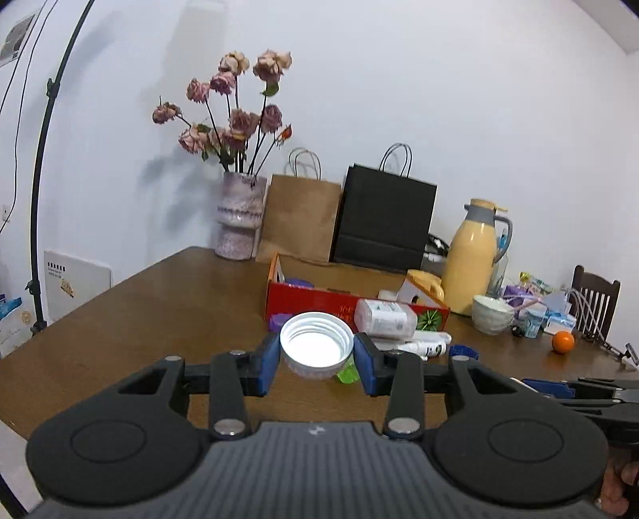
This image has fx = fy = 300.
1. I want to know how far the white screw lid at 316,343 is from the camera. Round it.
6 in.
2. Pixel 278,123 further away than pixel 557,137? True or false?
False.
3. what is distance of pixel 336,22 to the camera
Round it.
29 in.
4. Can you tell how far pixel 285,161 is from the camera? Round it.
34 in.
5. the depth at pixel 530,167? Round it.
34 in.
6. What's the camera's distance to pixel 174,147? Round it.
33 in.
7. Give me the range from the camera to pixel 103,98. Round it.
30 in.
